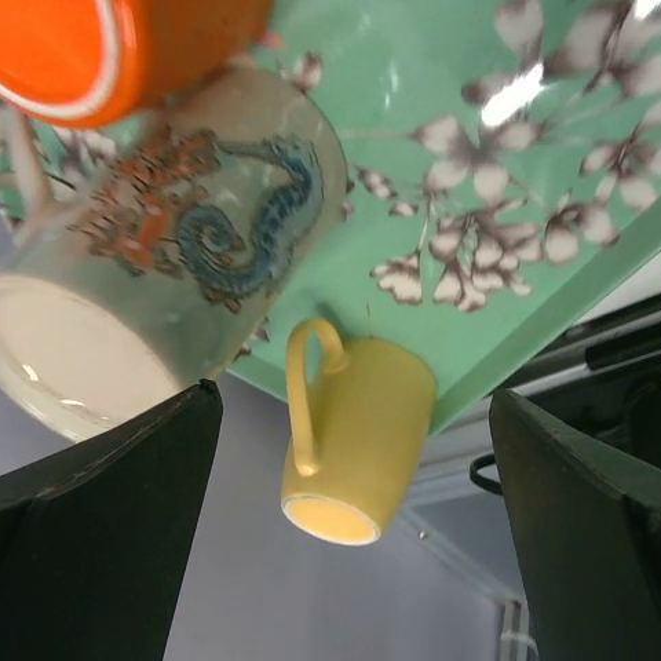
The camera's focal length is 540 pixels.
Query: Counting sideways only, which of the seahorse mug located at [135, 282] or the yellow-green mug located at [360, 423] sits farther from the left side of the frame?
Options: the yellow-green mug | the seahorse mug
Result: the yellow-green mug
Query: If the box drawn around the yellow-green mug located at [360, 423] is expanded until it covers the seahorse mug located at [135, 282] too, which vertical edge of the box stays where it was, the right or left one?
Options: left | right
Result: right
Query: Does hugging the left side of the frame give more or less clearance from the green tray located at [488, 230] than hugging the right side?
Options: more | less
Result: more
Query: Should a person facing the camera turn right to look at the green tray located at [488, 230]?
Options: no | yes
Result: no
